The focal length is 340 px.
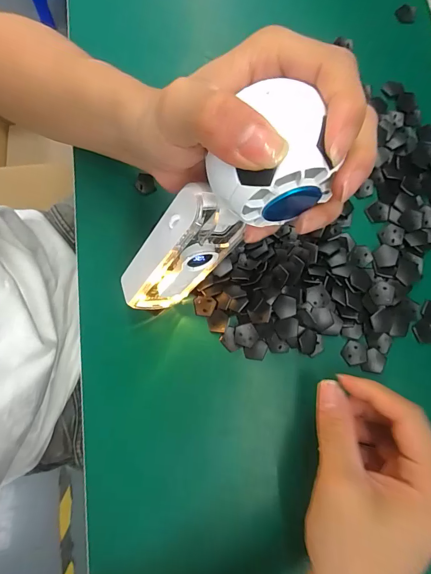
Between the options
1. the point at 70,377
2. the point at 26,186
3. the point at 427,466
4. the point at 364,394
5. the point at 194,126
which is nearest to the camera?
the point at 194,126

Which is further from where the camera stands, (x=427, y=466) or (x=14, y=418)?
(x=14, y=418)

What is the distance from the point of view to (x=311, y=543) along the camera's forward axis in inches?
7.07

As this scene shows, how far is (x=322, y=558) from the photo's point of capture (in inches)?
6.78

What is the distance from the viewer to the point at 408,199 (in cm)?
28.2

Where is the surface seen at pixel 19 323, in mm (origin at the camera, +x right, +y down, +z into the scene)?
(-172, 32, 297)

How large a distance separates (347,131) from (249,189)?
0.042 metres

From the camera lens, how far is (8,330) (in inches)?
11.42

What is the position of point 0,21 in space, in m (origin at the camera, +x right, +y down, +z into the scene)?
(-0.170, -0.210, 0.268)

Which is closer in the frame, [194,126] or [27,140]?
[194,126]

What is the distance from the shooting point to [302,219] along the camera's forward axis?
16.2 centimetres

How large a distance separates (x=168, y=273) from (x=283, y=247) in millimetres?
104

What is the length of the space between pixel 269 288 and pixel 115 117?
0.156 meters

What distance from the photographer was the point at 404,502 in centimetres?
17.1

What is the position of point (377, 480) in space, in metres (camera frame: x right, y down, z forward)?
(0.088, 0.105, 0.184)

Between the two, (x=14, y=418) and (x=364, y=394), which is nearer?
(x=364, y=394)

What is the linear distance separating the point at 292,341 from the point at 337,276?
0.063 m

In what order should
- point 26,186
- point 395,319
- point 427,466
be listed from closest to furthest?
point 427,466, point 395,319, point 26,186

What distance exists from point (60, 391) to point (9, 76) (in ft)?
1.019

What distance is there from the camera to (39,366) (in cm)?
30.4

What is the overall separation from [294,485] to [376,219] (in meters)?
0.226

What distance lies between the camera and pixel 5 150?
114.8 centimetres

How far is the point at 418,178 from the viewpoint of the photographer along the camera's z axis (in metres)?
0.286
